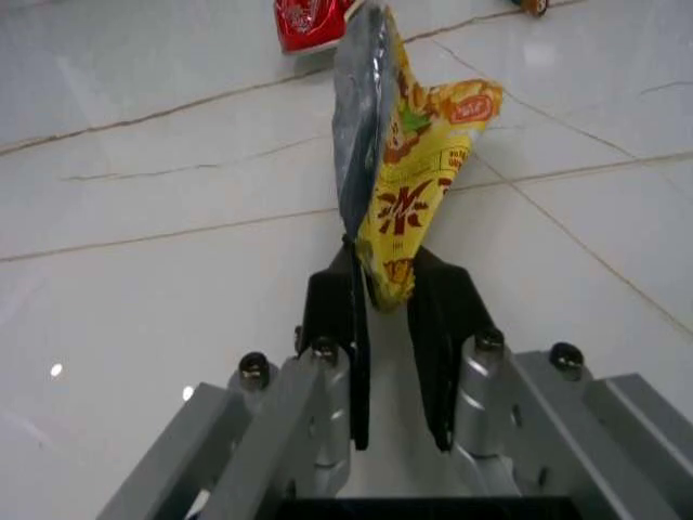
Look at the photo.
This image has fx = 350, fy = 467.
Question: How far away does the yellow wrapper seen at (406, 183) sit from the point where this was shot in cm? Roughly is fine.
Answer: 11 cm

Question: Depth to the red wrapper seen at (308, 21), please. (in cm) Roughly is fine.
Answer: 21 cm

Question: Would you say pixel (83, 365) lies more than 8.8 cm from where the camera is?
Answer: Yes

